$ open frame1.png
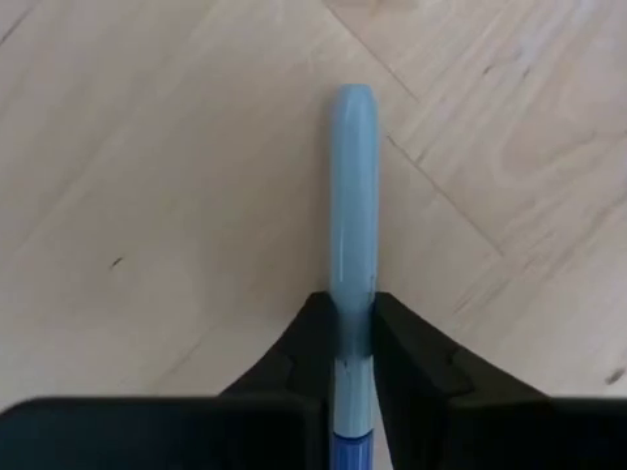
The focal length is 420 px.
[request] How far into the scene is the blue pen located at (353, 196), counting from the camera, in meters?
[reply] 0.096 meters
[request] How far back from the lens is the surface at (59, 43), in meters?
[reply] 0.085 meters
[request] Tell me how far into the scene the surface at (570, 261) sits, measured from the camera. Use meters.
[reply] 0.115 meters
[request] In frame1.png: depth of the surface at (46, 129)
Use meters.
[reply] 0.089 meters
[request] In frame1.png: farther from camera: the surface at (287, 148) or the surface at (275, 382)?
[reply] The surface at (287, 148)
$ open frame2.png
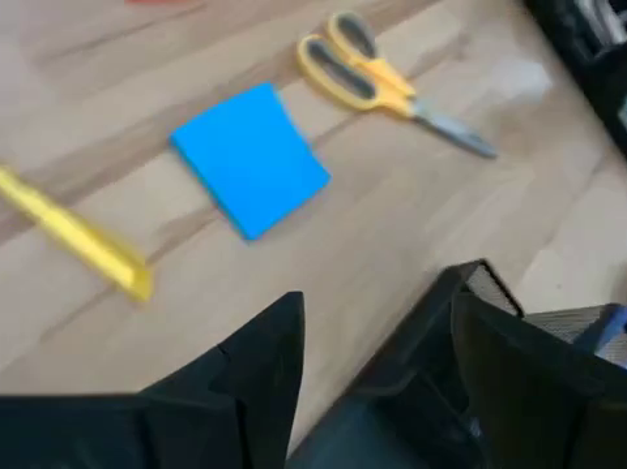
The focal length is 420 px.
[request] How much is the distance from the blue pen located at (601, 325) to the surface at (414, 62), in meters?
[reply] 0.248 meters
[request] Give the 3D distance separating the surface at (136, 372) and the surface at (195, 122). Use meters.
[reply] 0.139 meters
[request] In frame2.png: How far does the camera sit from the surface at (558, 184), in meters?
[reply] 0.401 meters
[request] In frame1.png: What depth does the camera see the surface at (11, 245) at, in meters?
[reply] 0.094 meters
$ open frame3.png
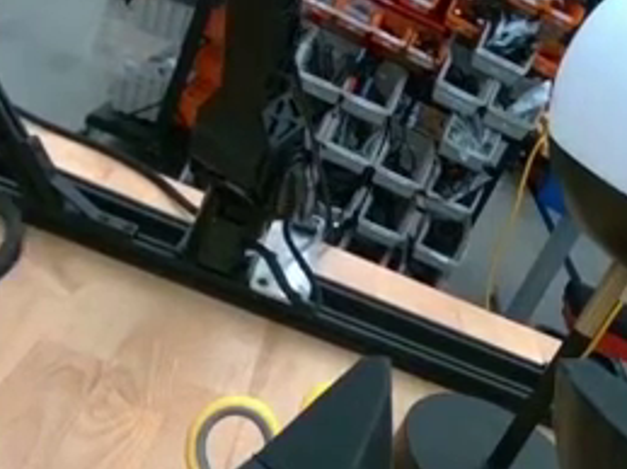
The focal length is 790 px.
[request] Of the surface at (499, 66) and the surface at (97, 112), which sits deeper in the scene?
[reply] The surface at (97, 112)
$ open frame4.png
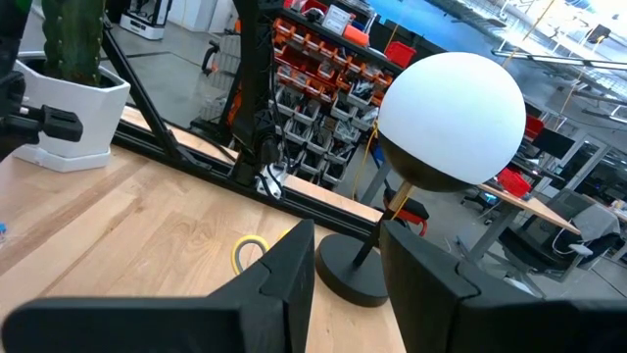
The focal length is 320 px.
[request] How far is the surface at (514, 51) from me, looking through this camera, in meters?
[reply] 4.253 meters
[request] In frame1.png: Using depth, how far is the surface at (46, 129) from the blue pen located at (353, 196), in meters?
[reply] 0.068 meters
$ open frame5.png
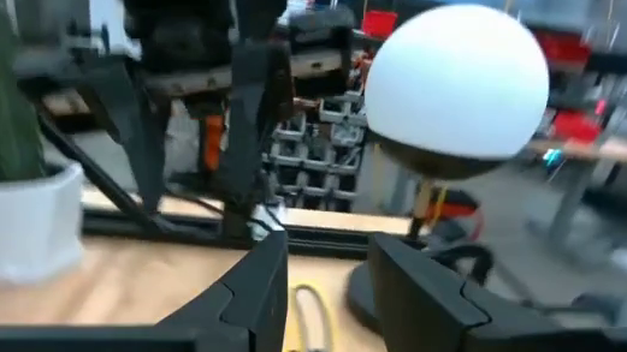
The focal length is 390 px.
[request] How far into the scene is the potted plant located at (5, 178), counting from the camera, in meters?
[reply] 0.460 meters
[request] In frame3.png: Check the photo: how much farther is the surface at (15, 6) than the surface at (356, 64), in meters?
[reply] 1.531 meters
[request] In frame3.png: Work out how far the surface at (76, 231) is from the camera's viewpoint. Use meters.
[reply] 0.639 meters
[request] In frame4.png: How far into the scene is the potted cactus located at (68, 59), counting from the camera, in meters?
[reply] 0.435 meters
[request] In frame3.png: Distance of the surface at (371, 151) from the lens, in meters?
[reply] 2.243 meters
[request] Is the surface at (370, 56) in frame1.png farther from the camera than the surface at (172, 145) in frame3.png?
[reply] Nope
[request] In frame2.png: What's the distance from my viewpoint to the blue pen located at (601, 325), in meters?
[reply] 0.228 meters
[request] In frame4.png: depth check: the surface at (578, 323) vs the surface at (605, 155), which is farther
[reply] The surface at (605, 155)
